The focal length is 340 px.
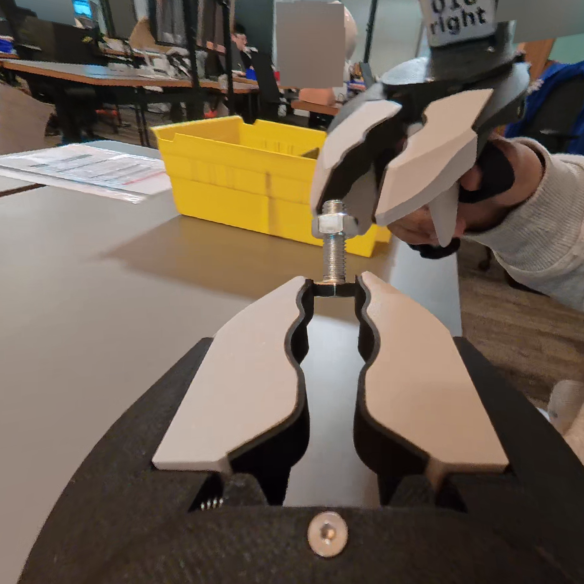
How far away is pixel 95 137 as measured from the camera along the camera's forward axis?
3.184 m

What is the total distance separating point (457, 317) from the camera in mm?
314

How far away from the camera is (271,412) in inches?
2.89

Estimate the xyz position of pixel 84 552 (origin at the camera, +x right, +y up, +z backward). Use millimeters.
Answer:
(-31, -40, -54)

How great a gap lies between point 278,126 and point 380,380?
561mm

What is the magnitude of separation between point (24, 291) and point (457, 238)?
358mm

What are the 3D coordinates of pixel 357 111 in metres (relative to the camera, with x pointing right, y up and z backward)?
(0.038, 0.100, -0.189)

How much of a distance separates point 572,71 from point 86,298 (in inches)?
101.25

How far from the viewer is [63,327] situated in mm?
280

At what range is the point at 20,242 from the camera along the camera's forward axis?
1.278 feet

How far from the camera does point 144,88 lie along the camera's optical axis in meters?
2.402

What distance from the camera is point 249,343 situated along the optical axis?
0.310ft

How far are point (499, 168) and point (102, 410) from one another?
260 mm

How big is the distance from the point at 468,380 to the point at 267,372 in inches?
1.93

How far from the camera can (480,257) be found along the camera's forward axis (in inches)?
84.27

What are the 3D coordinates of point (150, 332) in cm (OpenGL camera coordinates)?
(-10.6, -3.3, -27.8)

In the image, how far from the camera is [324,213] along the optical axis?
13.2 centimetres

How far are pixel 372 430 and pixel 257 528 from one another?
1.13 inches
